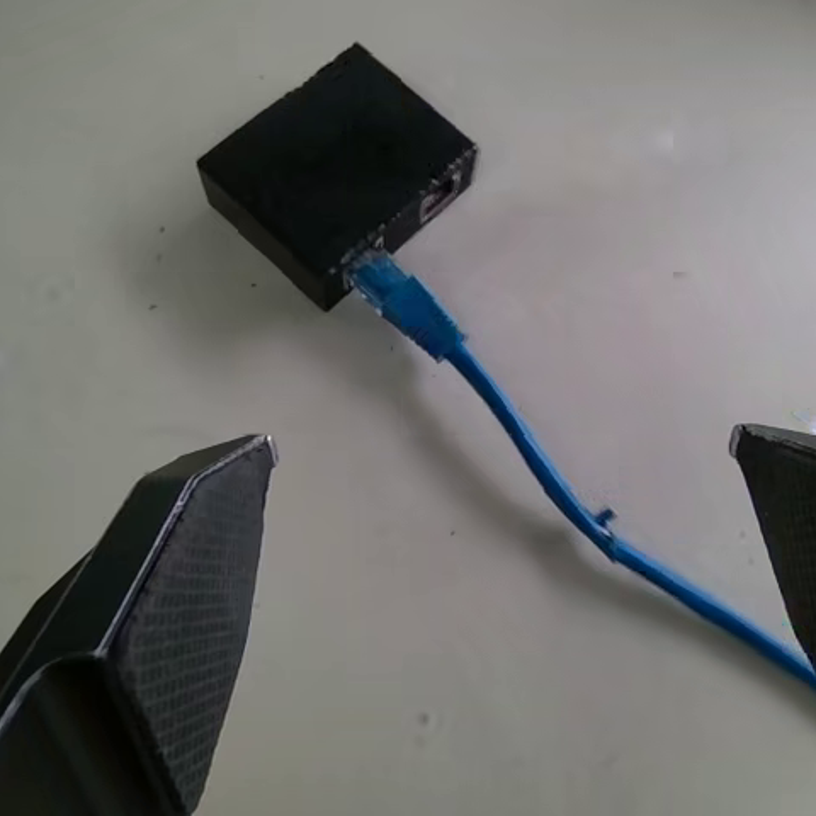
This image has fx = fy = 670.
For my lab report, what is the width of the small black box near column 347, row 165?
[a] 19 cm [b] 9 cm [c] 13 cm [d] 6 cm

[d]

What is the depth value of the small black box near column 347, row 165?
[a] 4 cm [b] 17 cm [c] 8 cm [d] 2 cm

[b]

